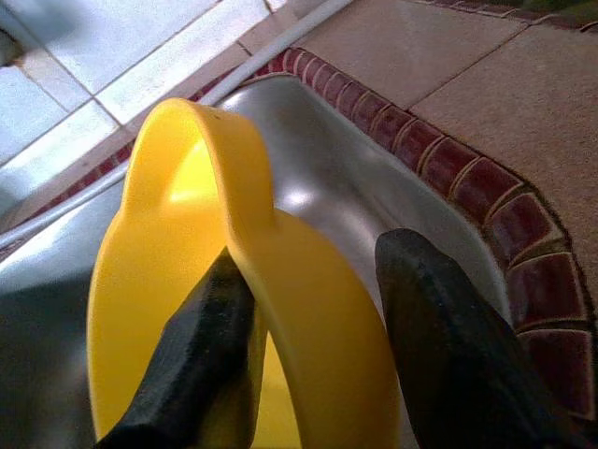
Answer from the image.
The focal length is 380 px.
Determine the additional camera distance of pixel [220, 35] over the yellow bowl @ [279, 318]. (in cm) Answer in JSON.
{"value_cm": 29.8}

Pixel [474, 156] is how far from the yellow bowl @ [279, 318] in cm? Answer in JSON.
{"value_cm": 9.8}

Depth reading at pixel [500, 43] in cm? Answer in JSON.
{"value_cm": 15.8}

Which of these two is further from the camera: pixel [258, 61], pixel [393, 41]? Answer in JSON.
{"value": "pixel [258, 61]"}

Pixel [474, 156] — depth in cm? Answer in JSON.
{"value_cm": 12.8}

please estimate depth for pixel [330, 340]
(in cm) Answer in JSON.
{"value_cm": 6.8}

What's the camera depth reading for pixel [505, 270] in cm? Answer in JSON.
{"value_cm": 10.4}

